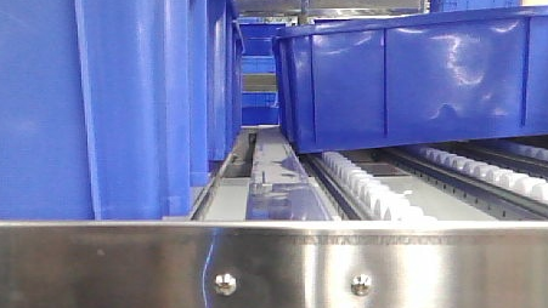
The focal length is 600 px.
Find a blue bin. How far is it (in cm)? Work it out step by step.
Position in the image: (457, 75)
Edges: (450, 12), (460, 139)
Size in pixels = √((460 − 450)² + (139 − 12)²) = 127 px
Actual size ≈ 16.8 cm
Distance from the camera = focal length × actual size / size in pixels = 600 × 16.8 / 127 = 79.4 cm
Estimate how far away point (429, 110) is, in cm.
83.3
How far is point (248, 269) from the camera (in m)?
0.248
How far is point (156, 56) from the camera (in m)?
0.273
